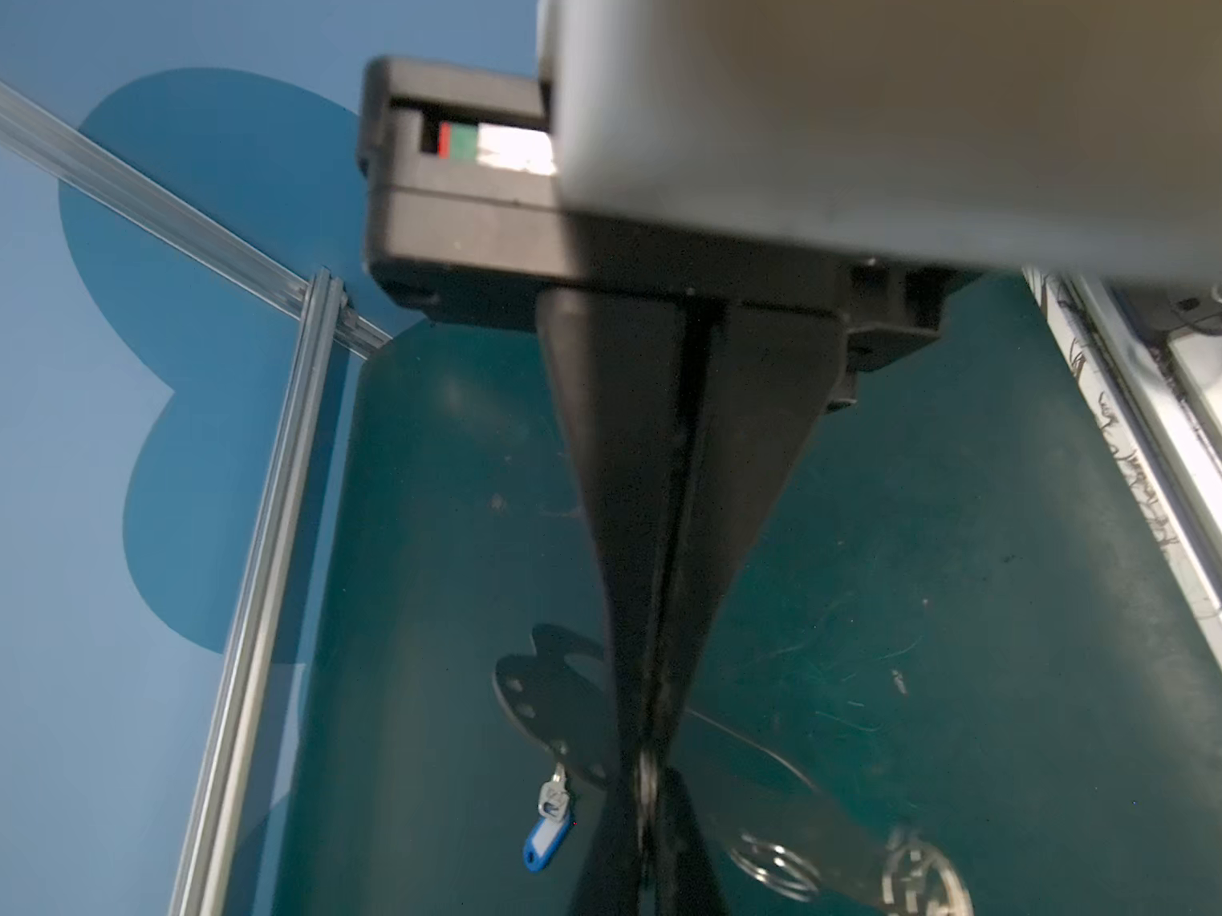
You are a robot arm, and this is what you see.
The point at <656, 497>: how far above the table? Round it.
Approximately 11in.
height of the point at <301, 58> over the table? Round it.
Approximately 9in.
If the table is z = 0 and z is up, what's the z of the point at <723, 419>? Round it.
Approximately 11in.
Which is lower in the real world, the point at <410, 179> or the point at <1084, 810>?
The point at <1084, 810>.
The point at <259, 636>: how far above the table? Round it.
Approximately 3in.
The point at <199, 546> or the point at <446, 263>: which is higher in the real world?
The point at <446, 263>.
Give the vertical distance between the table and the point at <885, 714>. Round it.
Approximately 0in.
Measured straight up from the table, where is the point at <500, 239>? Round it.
Approximately 12in.
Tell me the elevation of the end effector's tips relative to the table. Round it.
Approximately 10in.
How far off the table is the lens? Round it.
Approximately 13in.
